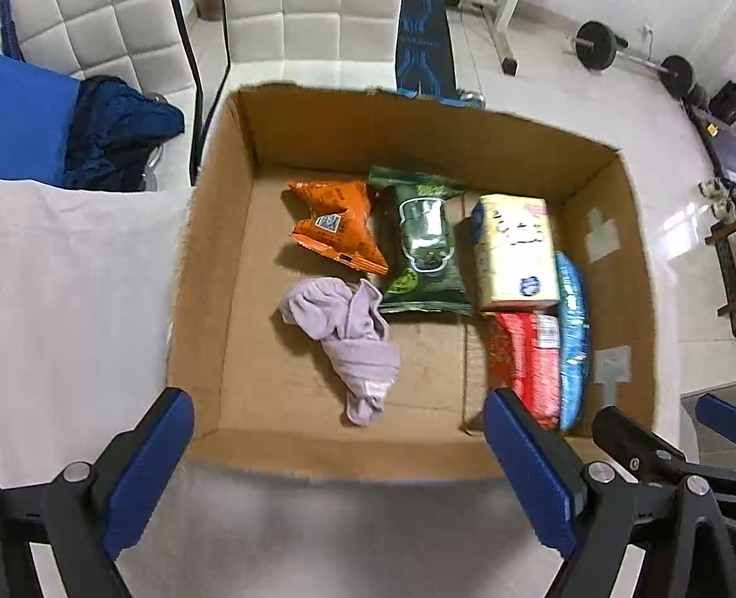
How far is the cloth-covered table located at (16, 324) from where the picture was taken? Answer in a sentence. -> The cloth-covered table located at (16, 324) sits about 276 mm away.
Under 500 mm from the camera, the point at (432, 250)? Reply YES or NO. -> YES.
In this image, is the point at (486, 355) over 200 mm away from the camera? Reply YES or NO. -> YES.
I need to know which of the point at (213, 242) and the point at (577, 292) is farther from the camera. Answer in a sentence. -> The more distant is the point at (577, 292).
Between the point at (486, 355) and the cloth-covered table located at (16, 324), how far is it? Answer in a sentence. -> I'd say 463 mm.
What's the distance from my viewpoint to the point at (282, 398)? Answer in a sentence. -> It's roughly 298 mm from the lens.
